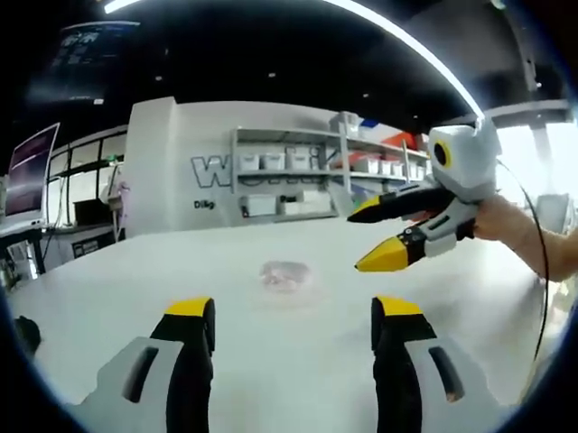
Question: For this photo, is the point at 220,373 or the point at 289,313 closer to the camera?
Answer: point at 220,373

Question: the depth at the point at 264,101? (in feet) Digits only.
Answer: 10.6

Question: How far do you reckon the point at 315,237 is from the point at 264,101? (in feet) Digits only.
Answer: 11.6

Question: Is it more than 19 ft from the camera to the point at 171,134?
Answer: no

